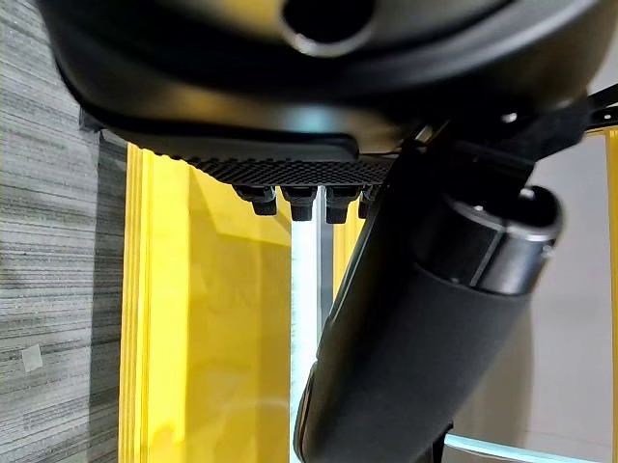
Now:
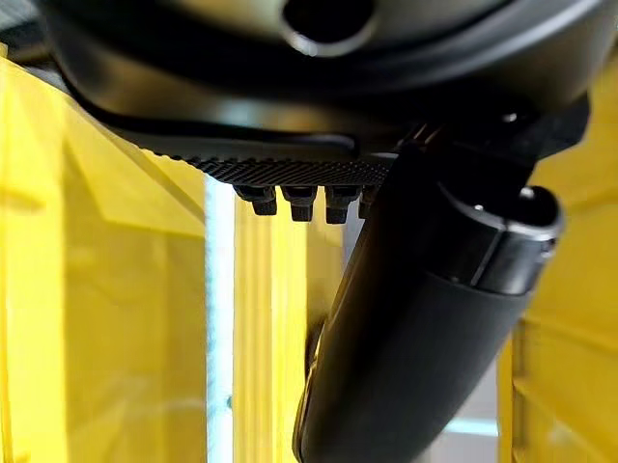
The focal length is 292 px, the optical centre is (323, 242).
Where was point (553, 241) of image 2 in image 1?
on the gripper
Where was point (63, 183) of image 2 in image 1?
[190, 205]
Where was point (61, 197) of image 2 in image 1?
[188, 216]
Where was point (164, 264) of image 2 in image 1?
[259, 273]
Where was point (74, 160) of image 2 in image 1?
[198, 186]
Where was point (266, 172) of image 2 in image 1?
on the gripper
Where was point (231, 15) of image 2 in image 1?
on the gripper
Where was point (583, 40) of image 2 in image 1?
on the gripper
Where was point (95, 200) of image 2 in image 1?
[211, 217]
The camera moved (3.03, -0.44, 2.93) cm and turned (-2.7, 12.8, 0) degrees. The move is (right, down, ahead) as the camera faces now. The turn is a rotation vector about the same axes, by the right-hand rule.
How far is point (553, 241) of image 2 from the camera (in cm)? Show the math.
In image 1: it moves with the camera, so can't triangulate
Depth by eye: about 5.1 cm
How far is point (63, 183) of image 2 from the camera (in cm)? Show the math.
In image 1: (190, 205)
Lens distortion: small
Corrected for the turn = (190, 205) rotated by (2.7, -12.8, 0) degrees = (99, 184)
Parallax in x = 99 - 63 = 36 px
Pixels from centre = 99 - 323 = -224 px
Depth = (focal length * move right - pixels from centre * move ahead) / parallax = (292 * 3.03 - (-224) * 2.93) / 36 = (884.76 - (-656.32)) / 36 = 1541.08 / 36 = 42.8 cm
